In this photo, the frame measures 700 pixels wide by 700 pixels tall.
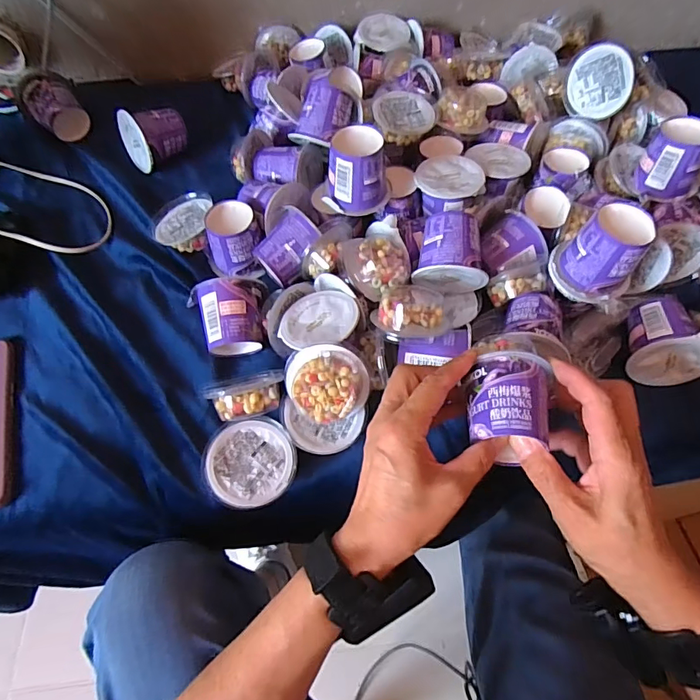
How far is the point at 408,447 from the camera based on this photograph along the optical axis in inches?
11.17

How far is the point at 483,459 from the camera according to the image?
0.986ft

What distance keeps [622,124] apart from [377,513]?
1.778ft

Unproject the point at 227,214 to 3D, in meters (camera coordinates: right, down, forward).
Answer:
(-0.123, -0.136, 0.459)

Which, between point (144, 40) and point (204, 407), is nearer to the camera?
point (204, 407)

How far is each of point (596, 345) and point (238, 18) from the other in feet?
2.022

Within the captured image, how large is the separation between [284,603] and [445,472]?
127 millimetres

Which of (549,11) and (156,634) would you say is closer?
(156,634)

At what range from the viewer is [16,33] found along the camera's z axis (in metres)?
0.589

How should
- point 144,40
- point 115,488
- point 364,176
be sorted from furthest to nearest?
point 144,40, point 364,176, point 115,488

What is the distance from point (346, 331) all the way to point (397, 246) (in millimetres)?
109

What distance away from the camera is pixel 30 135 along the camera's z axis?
1.909 ft

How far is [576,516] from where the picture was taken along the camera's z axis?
287 millimetres

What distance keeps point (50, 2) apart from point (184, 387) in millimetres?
521

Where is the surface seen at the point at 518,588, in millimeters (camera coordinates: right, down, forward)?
(189, 267, 511)

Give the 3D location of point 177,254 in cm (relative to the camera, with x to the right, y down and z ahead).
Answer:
(-18.4, -10.2, 48.7)

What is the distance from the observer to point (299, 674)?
271mm

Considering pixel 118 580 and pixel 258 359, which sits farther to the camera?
pixel 258 359

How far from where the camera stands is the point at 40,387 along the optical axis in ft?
1.383

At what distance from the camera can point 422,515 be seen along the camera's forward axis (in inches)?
10.98

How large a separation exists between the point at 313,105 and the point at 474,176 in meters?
0.187

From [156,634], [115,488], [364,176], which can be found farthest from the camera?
[364,176]

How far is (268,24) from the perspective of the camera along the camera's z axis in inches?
24.57
